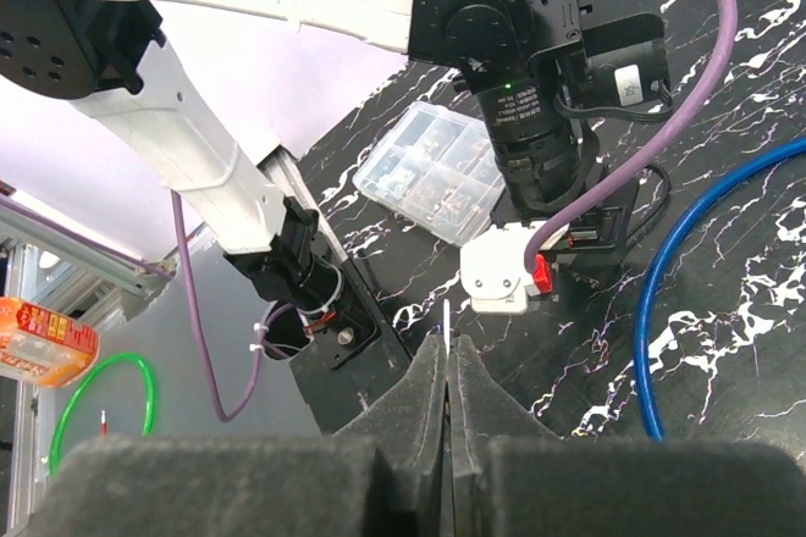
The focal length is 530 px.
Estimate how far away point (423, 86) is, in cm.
74.2
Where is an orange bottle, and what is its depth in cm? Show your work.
Pixel: (10, 337)
Edge pixels: (3, 374), (24, 302)
Span in pixels = √((24 - 3)² + (374 - 302)²) = 75 px
Actual span ≈ 10.3 cm
Distance from the camera = focal length · actual span / span in pixels = 530 · 10.3 / 75 = 72.8 cm
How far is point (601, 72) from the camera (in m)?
0.312
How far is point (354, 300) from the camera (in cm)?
59.9
